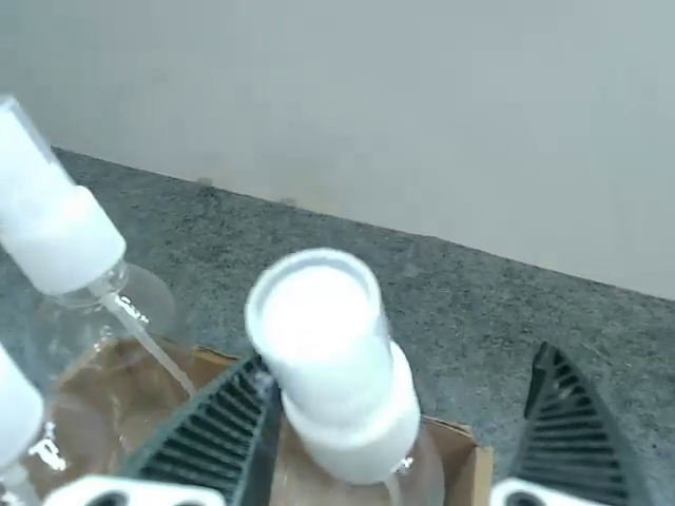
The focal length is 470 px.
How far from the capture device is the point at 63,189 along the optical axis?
0.109 metres

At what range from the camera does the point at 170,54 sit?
29.3 cm

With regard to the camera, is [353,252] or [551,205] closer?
[551,205]

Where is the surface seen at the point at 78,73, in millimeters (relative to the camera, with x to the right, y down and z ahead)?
(-184, -123, 324)

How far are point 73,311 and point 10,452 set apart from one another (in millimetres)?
44

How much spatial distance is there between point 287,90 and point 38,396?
8.89 inches

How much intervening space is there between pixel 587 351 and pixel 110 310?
0.743 ft

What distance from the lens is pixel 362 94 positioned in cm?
26.7

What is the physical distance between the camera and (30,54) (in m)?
0.327

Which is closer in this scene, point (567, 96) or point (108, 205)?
point (567, 96)

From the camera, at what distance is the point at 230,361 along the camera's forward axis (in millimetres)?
184

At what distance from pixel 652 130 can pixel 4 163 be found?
258 millimetres

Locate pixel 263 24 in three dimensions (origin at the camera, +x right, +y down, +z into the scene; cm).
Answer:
(-4.7, -12.6, 26.2)

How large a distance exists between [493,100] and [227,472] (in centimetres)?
22.3

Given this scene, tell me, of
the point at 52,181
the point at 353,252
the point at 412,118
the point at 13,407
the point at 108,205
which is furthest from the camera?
the point at 108,205

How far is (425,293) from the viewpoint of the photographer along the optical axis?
0.273m

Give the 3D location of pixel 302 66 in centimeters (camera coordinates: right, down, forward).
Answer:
(-2.7, -10.6, 27.0)

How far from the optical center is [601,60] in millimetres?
220

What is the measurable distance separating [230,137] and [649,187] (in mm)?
248

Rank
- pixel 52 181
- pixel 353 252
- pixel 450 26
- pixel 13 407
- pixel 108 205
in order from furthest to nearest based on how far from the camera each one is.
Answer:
pixel 108 205, pixel 353 252, pixel 450 26, pixel 52 181, pixel 13 407

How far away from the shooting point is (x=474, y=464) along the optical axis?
15.9cm

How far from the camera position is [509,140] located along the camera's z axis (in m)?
0.257

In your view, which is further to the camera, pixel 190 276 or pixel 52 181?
pixel 190 276
